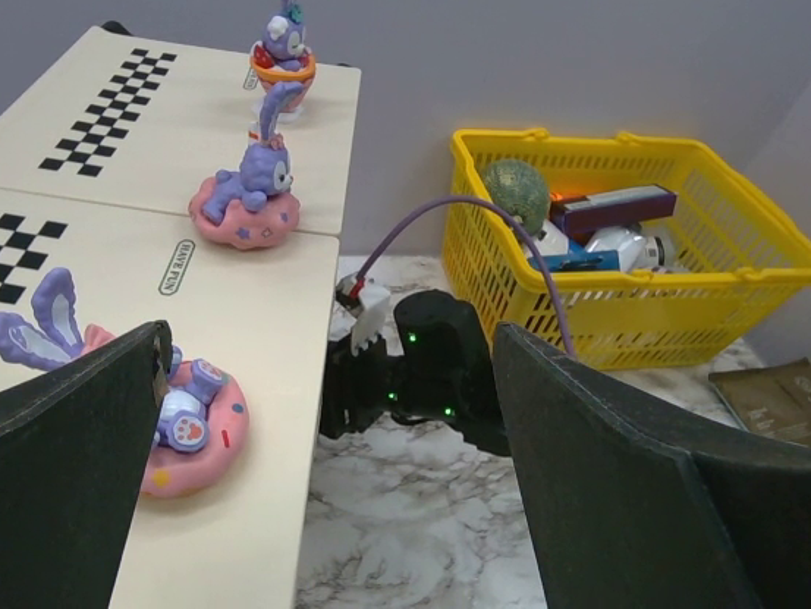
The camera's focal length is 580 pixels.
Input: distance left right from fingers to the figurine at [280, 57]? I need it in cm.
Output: left by 4.6 centimetres
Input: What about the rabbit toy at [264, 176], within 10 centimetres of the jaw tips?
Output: no
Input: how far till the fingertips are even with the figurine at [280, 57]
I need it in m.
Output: 0.292 metres
